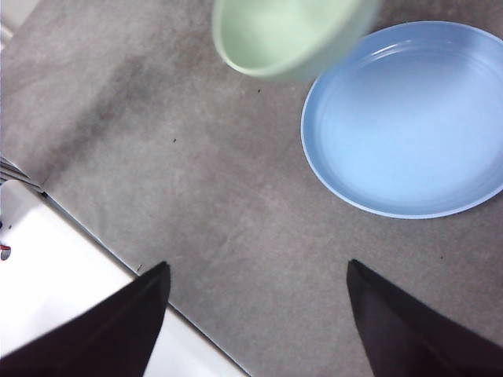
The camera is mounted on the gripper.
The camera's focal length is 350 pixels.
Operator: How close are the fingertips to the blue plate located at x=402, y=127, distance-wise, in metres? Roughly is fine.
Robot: 0.28 m
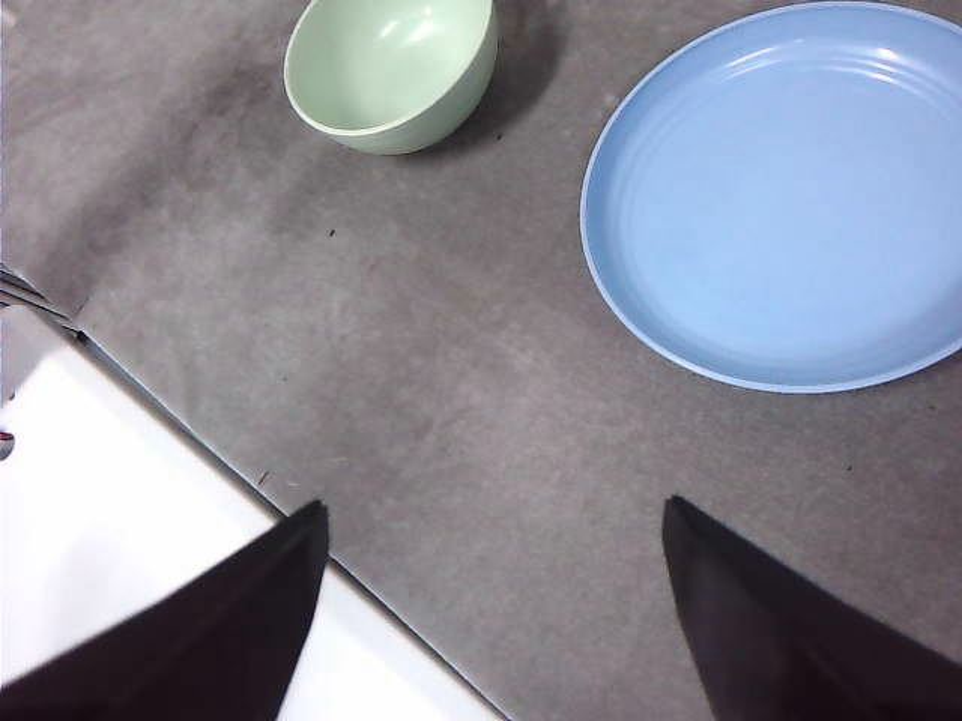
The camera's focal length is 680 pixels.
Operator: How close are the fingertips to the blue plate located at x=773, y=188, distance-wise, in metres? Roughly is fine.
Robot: 0.28 m
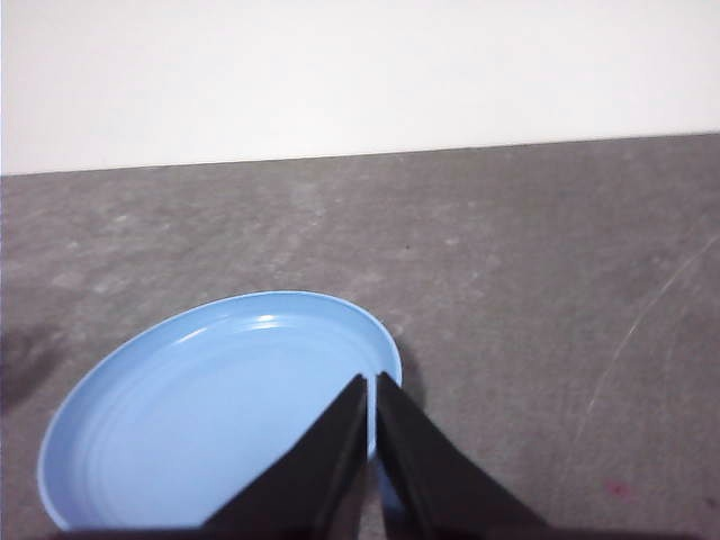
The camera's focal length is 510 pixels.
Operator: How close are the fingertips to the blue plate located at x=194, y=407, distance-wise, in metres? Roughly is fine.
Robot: 0.23 m
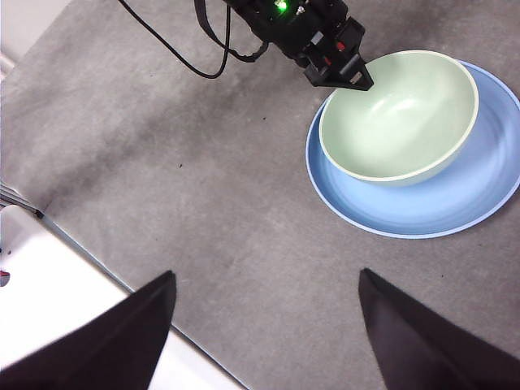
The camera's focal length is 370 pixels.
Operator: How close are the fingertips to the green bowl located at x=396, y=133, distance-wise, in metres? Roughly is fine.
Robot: 0.30 m
